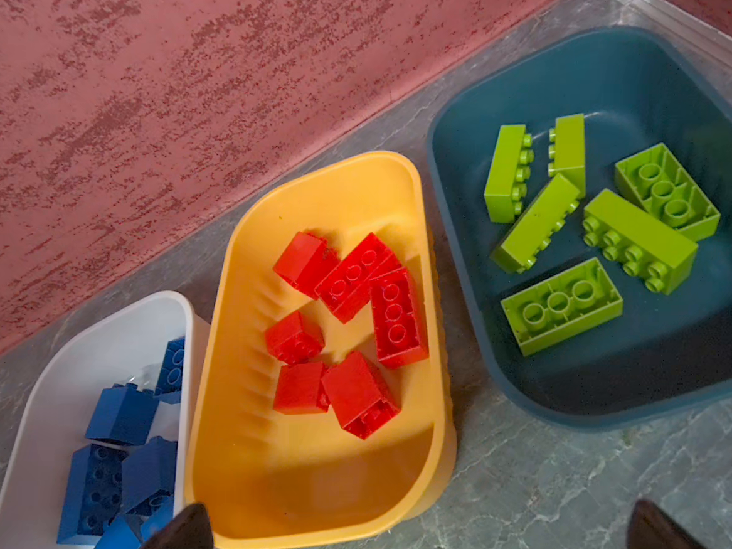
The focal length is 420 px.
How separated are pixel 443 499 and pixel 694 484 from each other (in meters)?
0.13

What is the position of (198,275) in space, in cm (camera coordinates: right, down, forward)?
(-17.1, 0.2, 46.4)

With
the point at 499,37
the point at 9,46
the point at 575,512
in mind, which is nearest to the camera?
the point at 575,512

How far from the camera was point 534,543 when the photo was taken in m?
0.21

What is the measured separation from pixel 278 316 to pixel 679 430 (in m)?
0.29

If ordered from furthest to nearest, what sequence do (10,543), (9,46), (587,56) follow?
(9,46)
(10,543)
(587,56)

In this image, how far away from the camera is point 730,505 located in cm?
18.4

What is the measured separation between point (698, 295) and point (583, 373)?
8.0cm

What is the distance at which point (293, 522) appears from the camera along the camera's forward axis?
0.901 ft

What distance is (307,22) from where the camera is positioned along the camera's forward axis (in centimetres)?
41.2

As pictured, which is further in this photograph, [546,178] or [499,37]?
[499,37]

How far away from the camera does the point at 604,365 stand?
0.773ft

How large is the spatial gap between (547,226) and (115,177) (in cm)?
43.1

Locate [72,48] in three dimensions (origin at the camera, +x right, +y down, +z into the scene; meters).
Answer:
(-0.239, -0.174, 0.384)

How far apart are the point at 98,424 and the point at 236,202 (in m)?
0.26

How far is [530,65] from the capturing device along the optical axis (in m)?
0.30

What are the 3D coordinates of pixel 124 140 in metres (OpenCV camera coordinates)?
(-0.233, -0.122, 0.448)

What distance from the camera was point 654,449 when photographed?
0.21m

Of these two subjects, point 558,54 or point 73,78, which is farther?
point 73,78

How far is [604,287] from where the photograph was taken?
24.4 centimetres

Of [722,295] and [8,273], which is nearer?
[722,295]

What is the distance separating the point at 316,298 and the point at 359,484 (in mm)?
149

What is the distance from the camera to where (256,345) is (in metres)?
0.34
